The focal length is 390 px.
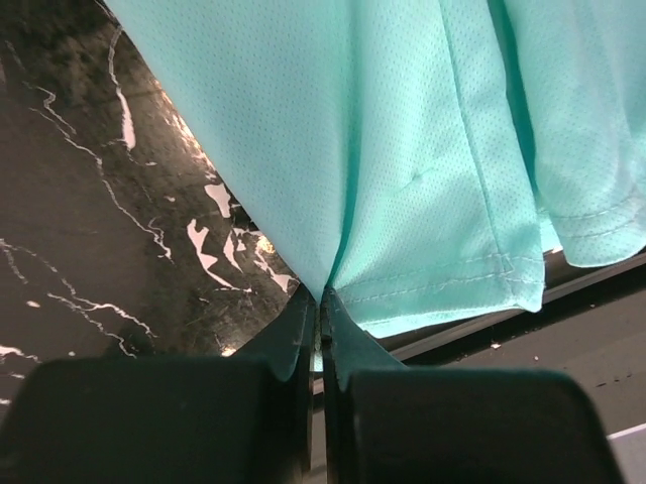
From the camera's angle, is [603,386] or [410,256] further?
[603,386]

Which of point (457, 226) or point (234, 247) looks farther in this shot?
point (234, 247)

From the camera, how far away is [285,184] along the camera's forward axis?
129mm

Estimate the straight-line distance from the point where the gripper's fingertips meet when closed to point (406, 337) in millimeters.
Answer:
69

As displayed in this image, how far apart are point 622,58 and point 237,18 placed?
0.111m

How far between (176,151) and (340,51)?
0.064m

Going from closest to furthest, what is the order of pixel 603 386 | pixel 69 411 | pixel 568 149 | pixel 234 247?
pixel 69 411 < pixel 568 149 < pixel 234 247 < pixel 603 386

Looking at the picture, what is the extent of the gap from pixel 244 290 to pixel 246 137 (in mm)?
71

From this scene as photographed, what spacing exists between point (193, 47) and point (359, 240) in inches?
3.00

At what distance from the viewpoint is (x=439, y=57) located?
10.9cm

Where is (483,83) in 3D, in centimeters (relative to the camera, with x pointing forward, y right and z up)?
(11.1, 4.5, 4.6)

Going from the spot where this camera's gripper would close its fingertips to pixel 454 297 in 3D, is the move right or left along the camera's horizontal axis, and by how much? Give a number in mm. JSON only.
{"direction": "right", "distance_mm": 46}

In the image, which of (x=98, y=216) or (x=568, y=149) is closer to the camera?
(x=568, y=149)

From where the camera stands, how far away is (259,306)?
0.173m

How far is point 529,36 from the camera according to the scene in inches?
4.17

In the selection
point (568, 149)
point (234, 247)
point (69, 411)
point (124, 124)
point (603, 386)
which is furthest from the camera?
point (603, 386)

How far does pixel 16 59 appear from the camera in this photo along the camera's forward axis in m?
0.116

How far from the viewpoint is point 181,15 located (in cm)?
10.5

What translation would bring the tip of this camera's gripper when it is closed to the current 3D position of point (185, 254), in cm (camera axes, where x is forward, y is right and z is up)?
(0.7, -5.3, 1.6)

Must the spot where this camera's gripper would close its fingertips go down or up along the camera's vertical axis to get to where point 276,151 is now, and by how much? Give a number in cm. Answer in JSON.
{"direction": "up", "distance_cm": 4.9}

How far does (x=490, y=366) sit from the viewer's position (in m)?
0.206

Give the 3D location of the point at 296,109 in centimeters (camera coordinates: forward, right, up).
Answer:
(12.0, -0.9, 4.2)

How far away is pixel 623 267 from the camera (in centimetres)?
18.6

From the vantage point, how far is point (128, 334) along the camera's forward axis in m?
0.174

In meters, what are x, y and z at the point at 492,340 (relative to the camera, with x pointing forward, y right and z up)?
(0.200, 0.086, -0.048)

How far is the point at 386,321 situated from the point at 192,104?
9.5 cm

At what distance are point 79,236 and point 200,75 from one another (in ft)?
0.265
